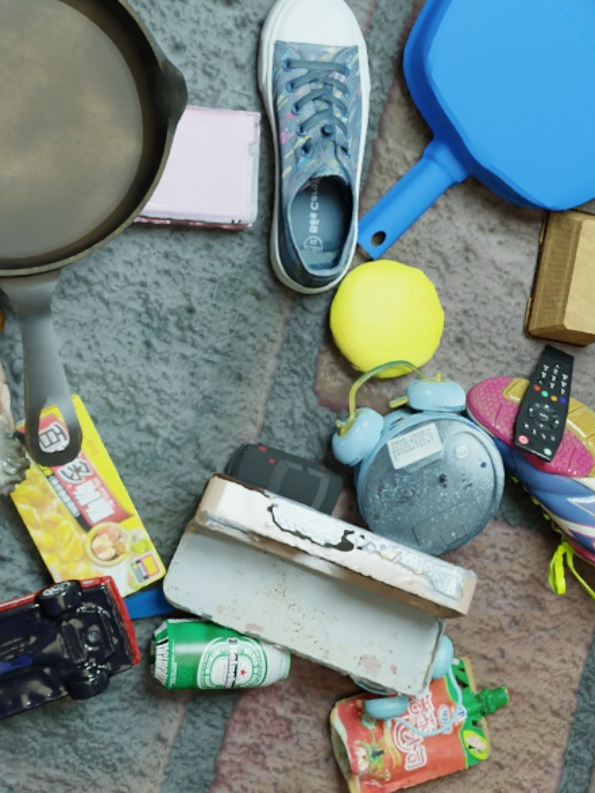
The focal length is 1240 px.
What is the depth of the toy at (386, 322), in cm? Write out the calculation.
Endpoints: (329, 316), (444, 316)
True size ≈ 9.1 cm
Apparent size = 444 − 329 = 115 px
Depth = focal length × true size ÷ apparent size = 1240 × 9.1 ÷ 115 = 98.1 cm
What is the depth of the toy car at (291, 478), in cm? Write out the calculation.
Endpoints: (231, 456), (340, 494)
True size ≈ 9.0 cm
Apparent size = √((340 − 231)² + (494 − 456)²) = 115 px
Depth = focal length × true size ÷ apparent size = 1240 × 9.0 ÷ 115 = 97.0 cm
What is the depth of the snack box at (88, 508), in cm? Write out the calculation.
Endpoints: (72, 396), (161, 579)
True size ≈ 15.2 cm
Apparent size = √((161 − 72)² + (579 − 396)²) = 203 px
Depth = focal length × true size ÷ apparent size = 1240 × 15.2 ÷ 203 = 92.8 cm
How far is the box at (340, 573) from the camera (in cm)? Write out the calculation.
Endpoints: (183, 533), (443, 636)
True size ≈ 20.9 cm
Apparent size = √((443 − 183)² + (636 − 533)²) = 280 px
Depth = focal length × true size ÷ apparent size = 1240 × 20.9 ÷ 280 = 92.6 cm
